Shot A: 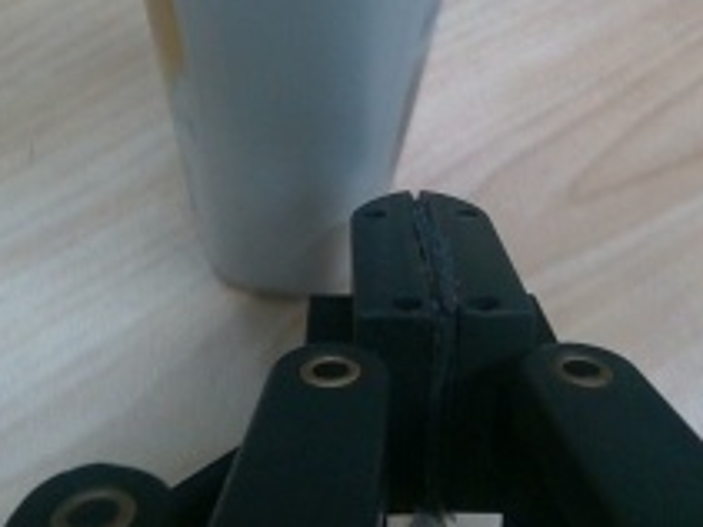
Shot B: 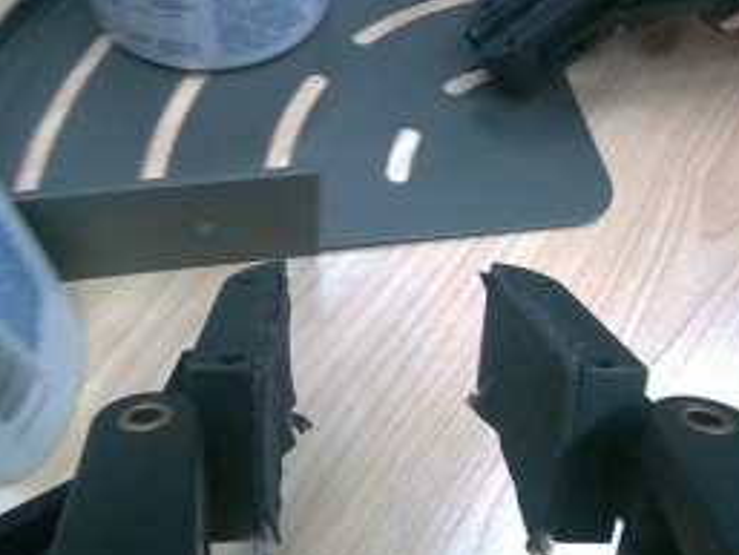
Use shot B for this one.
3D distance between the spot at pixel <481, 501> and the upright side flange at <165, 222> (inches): 4.4
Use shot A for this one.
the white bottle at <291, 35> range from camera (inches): 2.9
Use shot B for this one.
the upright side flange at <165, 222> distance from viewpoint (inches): 6.5
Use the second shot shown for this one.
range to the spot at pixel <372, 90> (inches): 8.9
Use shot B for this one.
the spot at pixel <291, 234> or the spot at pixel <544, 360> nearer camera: spot at pixel <544, 360>
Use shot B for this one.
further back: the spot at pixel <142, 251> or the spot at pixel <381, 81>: spot at pixel <381, 81>
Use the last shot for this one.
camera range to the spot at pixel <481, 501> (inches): 6.3
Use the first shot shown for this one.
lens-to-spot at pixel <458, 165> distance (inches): 5.5
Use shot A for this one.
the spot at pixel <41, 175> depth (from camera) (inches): 5.2
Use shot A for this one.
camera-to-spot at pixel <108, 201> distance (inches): 5.1
